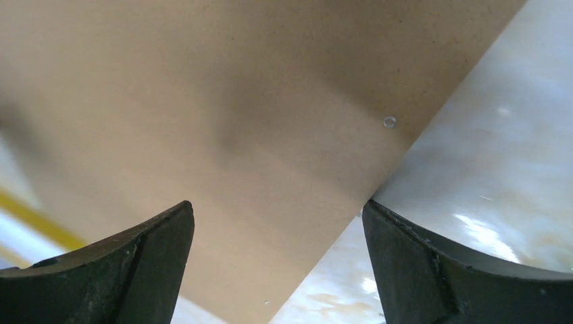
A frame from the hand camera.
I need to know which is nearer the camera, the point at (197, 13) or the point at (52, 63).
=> the point at (197, 13)
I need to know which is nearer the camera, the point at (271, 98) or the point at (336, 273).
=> the point at (271, 98)
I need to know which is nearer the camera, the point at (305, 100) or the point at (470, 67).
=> the point at (470, 67)
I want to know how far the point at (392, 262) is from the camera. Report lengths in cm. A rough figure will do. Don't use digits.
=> eleven centimetres
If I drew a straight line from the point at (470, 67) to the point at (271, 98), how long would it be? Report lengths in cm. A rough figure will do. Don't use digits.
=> seven centimetres
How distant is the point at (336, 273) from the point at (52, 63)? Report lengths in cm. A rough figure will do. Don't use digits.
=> twenty-two centimetres
